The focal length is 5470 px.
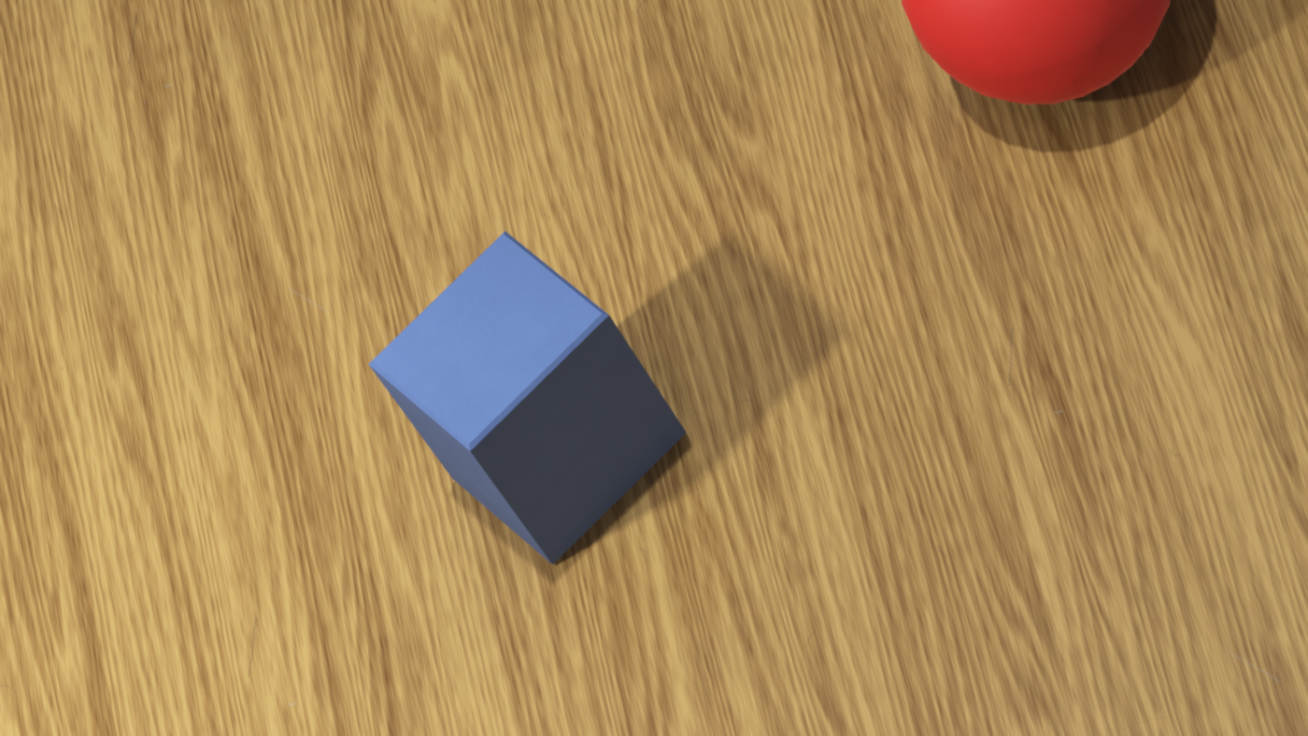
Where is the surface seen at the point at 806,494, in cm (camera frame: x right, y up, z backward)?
(4.6, -3.8, -164.2)

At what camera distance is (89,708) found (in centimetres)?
169.1

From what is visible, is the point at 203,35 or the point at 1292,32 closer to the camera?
the point at 1292,32

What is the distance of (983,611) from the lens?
1.599 m

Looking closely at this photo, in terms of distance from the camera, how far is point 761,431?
1659 mm

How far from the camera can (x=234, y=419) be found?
1731mm

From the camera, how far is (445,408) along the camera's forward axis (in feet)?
5.293

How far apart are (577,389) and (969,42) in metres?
0.158

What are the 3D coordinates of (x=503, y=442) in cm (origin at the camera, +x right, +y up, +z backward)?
(-4.4, -2.2, -161.1)

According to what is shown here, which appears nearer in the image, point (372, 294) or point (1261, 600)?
point (1261, 600)

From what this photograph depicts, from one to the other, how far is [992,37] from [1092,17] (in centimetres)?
3.0

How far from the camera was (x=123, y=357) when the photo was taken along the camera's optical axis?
5.773 feet

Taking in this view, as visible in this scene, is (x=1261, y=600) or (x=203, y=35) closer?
(x=1261, y=600)

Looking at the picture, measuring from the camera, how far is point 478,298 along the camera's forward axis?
1.630m

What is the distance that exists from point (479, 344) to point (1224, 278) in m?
0.223

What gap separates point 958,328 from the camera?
165.4 cm

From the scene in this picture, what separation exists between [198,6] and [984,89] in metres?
0.306
